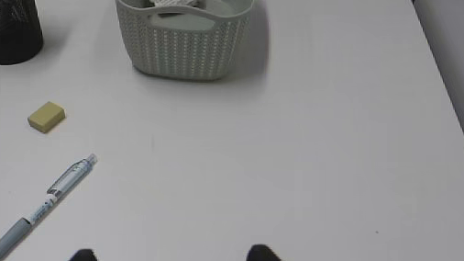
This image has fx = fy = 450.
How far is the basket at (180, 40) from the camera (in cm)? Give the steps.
Physical span ≈ 12.9 cm
Edge pixels: (122, 33), (245, 33)
Apparent span = 245 - 122 = 123 px
Depth = focal length · physical span / apparent span = 450 · 12.9 / 123 = 47.2 cm
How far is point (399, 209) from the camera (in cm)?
41.6
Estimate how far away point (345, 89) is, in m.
0.517
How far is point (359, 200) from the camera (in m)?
0.421
